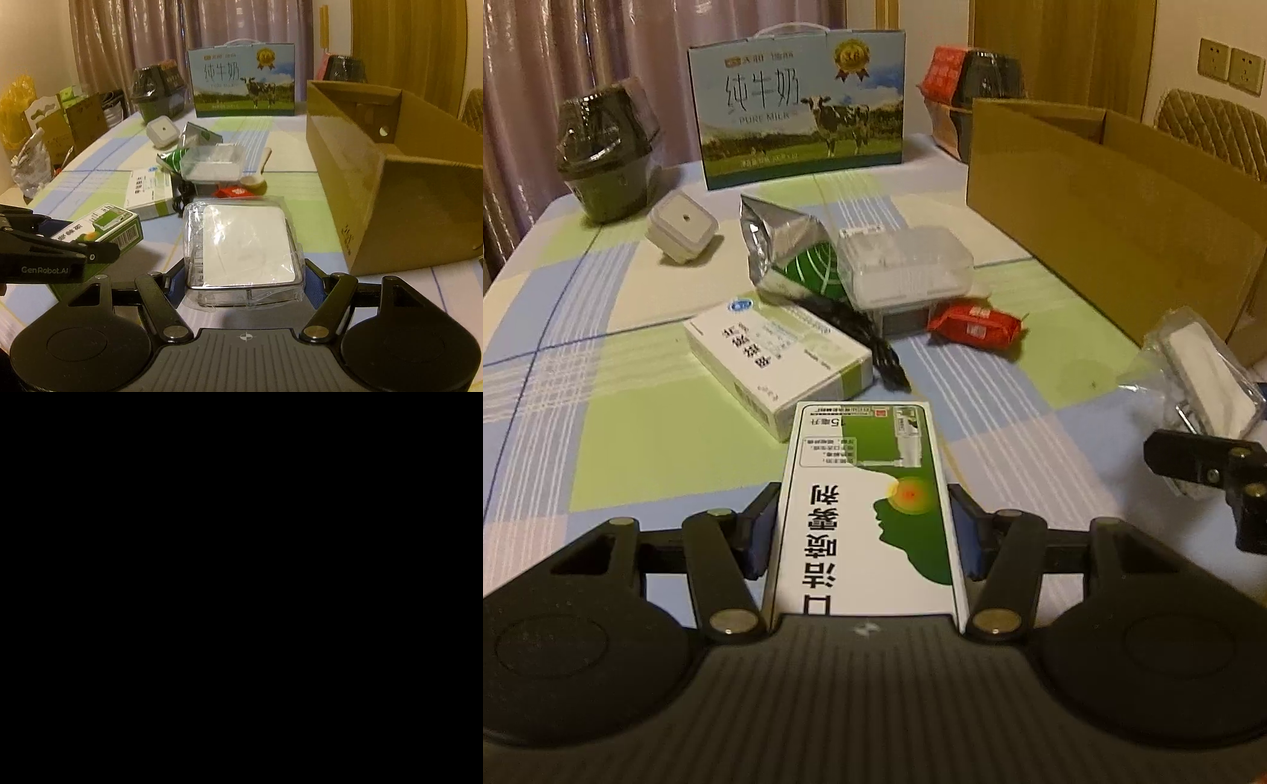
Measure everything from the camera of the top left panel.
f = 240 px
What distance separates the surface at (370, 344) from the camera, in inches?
1.8 in
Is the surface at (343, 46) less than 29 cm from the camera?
no
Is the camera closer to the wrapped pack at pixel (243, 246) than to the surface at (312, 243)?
yes
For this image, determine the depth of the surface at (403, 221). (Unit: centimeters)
16.4 cm
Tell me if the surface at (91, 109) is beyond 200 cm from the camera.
no
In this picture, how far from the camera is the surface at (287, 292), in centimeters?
11.7 cm
